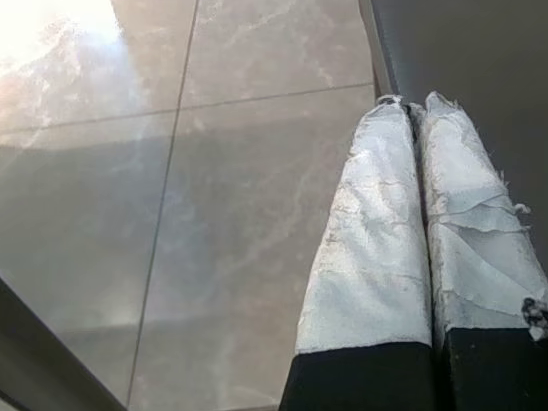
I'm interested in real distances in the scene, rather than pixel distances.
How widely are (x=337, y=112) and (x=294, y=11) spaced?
1.265 ft

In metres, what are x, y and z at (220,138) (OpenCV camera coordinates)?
(-0.097, -0.129, 1.245)

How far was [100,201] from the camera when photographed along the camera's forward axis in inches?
46.97

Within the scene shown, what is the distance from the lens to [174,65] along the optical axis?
56.49 inches

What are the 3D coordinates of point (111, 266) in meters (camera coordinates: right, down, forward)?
(-0.256, 0.095, 1.091)

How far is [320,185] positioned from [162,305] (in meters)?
0.321

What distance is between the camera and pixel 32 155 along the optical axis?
4.319ft

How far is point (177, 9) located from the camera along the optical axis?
1587 mm

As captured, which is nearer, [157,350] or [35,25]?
[157,350]

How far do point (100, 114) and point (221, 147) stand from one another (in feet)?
0.983

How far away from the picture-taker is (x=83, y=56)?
152.5 cm

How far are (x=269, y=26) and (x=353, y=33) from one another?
8.04 inches

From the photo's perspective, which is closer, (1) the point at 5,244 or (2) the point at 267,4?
(1) the point at 5,244

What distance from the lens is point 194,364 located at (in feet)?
3.079

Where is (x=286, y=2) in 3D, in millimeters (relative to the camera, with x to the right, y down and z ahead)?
(32, -485, 1521)

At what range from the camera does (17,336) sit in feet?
1.557

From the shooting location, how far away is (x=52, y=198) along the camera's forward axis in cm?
122.7

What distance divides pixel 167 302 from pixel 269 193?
9.84 inches

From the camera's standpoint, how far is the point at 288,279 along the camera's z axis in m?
1.000

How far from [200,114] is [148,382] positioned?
1.836 feet

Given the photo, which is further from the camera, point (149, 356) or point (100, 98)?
point (100, 98)
